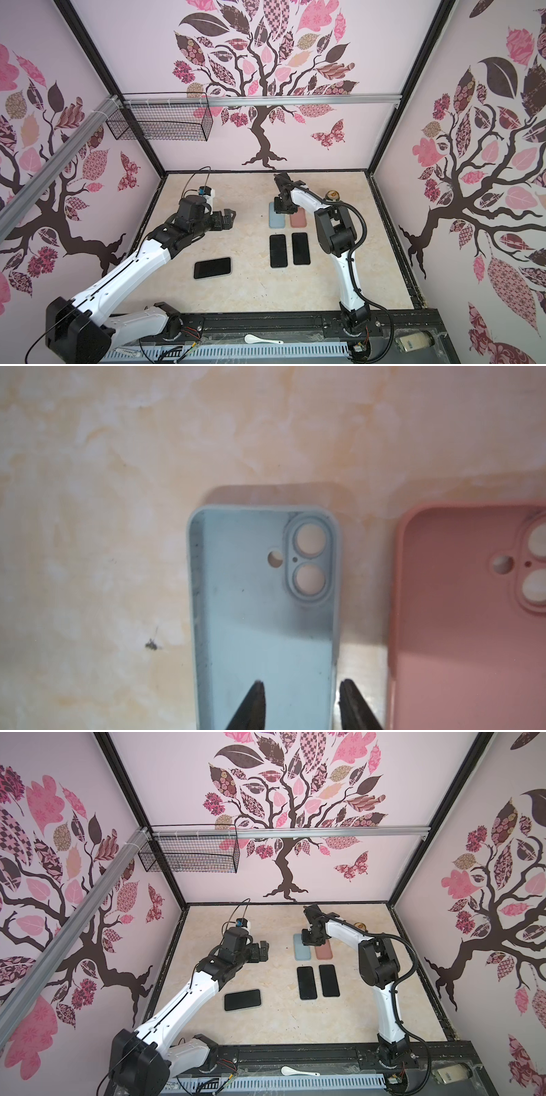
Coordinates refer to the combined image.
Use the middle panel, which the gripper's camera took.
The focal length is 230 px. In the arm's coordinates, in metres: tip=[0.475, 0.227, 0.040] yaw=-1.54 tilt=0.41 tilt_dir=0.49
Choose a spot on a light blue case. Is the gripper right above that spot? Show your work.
Light blue case: at (267, 632)
Spot straight below the gripper: (312, 668)
Error right in the image ≈ -0.024 m
Error up in the image ≈ 0.016 m
Image right, in the arm's axes = (cos(yaw), sin(yaw)) = (cos(-1.54), sin(-1.54)) = (0.031, -1.000)
Image up, in the arm's axes = (-sin(yaw), cos(yaw)) = (1.000, 0.031)
Move = error right × image right + error up × image up = -0.024 × (0.031, -1.000) + 0.016 × (1.000, 0.031) = (0.015, 0.024) m
Target = tip + move = (0.475, 0.227) + (0.015, 0.024) = (0.490, 0.251) m
Distance to move = √(0.015² + 0.024²) = 0.028 m
Lined up (within 0.02 m)? 0.028 ≥ 0.02, so no
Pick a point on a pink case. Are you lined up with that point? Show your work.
Pink case: at (498, 632)
Spot straight below the gripper: (312, 668)
Error right in the image ≈ 0.079 m
Error up in the image ≈ 0.024 m
Image right, in the arm's axes = (cos(yaw), sin(yaw)) = (cos(-1.54), sin(-1.54)) = (0.031, -1.000)
Image up, in the arm's axes = (-sin(yaw), cos(yaw)) = (1.000, 0.031)
Move = error right × image right + error up × image up = 0.079 × (0.031, -1.000) + 0.024 × (1.000, 0.031) = (0.026, -0.078) m
Target = tip + move = (0.475, 0.227) + (0.026, -0.078) = (0.501, 0.149) m
Distance to move = √(0.026² + (-0.078)²) = 0.082 m
Lined up (within 0.02 m)? 0.082 ≥ 0.02, so no
